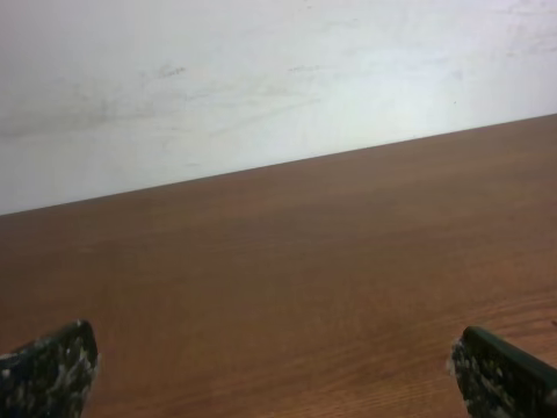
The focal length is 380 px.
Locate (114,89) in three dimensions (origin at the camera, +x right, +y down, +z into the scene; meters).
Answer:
(-0.241, -0.174, 0.553)

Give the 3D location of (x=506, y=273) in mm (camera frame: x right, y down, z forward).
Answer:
(214, 61, 348)

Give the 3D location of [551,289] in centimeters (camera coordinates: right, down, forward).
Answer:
(23.9, 7.1, 32.2)

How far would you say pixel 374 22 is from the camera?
1.839 feet

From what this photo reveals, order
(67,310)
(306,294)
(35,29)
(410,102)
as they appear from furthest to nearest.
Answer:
(410,102), (35,29), (67,310), (306,294)

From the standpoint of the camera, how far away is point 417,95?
2.045 feet

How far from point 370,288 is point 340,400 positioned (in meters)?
0.118

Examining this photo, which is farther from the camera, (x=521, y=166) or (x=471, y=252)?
(x=521, y=166)

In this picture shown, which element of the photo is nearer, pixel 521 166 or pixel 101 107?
pixel 521 166

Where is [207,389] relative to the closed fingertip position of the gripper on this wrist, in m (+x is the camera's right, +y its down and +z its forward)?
(-0.055, 0.104, 0.191)

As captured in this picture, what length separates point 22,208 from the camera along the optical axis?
24.29 inches

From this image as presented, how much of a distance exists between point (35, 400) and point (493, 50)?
0.729m

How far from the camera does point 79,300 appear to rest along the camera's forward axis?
0.401 metres

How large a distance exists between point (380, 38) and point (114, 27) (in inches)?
15.15

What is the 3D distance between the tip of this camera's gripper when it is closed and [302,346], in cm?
22.9

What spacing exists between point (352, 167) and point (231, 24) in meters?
0.275

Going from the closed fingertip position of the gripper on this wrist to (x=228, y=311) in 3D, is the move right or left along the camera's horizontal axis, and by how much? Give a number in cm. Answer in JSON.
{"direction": "left", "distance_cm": 4.8}

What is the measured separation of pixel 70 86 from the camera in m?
0.542

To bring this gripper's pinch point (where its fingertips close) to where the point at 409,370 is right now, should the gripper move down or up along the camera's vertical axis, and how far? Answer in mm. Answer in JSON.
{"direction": "down", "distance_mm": 86}

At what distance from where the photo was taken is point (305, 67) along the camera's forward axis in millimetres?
577

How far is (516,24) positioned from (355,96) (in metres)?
0.281

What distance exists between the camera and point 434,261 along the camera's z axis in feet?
1.235

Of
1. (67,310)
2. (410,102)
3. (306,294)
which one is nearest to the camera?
(306,294)

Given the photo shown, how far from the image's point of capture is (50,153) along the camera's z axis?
58.3cm

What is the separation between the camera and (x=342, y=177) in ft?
1.868

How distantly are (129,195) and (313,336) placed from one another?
42.4cm

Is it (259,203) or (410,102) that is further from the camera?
(410,102)
